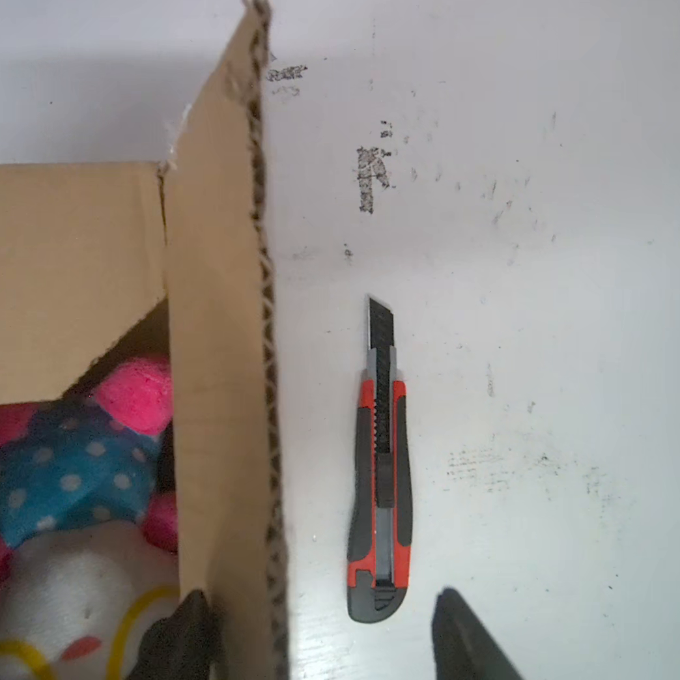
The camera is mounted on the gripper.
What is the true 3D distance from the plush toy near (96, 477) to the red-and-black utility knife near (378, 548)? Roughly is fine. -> They're about 181 millimeters apart.
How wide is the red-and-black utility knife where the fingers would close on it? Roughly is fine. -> Probably around 35 millimeters.
